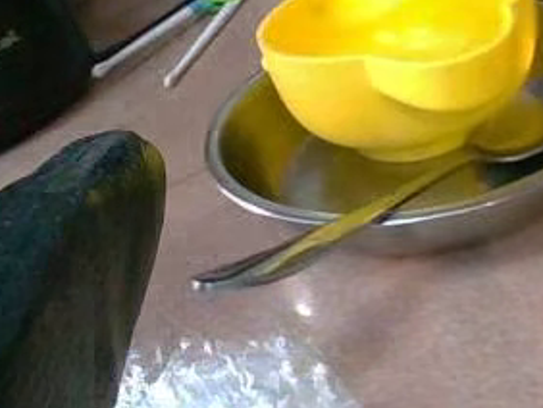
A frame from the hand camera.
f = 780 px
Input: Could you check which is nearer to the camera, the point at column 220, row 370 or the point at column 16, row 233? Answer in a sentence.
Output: Measured from the camera, the closer of the point at column 220, row 370 and the point at column 16, row 233 is the point at column 16, row 233.
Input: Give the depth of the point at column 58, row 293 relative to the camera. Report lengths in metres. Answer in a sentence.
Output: The depth of the point at column 58, row 293 is 0.072 m.
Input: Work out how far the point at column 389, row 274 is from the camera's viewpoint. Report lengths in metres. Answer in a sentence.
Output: From where the picture was taken, the point at column 389, row 274 is about 0.243 m away.
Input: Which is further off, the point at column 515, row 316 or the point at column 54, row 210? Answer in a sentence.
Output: As for the point at column 515, row 316 and the point at column 54, row 210, the farther away is the point at column 515, row 316.
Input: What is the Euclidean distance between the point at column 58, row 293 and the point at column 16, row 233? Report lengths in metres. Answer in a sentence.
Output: The real-world distance between the point at column 58, row 293 and the point at column 16, row 233 is approximately 0.007 m.
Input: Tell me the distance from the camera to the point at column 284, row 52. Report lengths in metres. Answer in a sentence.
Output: The point at column 284, row 52 sits 0.284 m from the camera.
